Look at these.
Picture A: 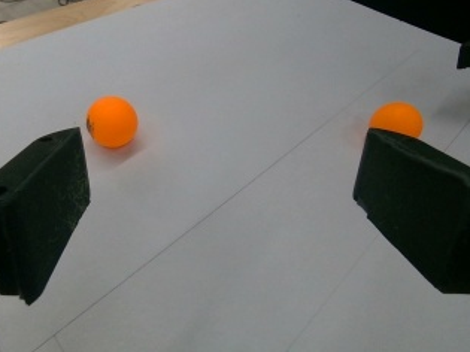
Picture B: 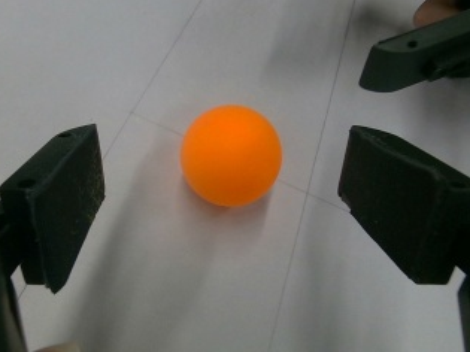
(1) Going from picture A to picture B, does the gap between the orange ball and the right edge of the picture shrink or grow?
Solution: shrink
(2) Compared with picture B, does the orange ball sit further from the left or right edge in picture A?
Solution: right
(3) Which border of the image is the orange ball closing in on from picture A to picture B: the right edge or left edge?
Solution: right edge
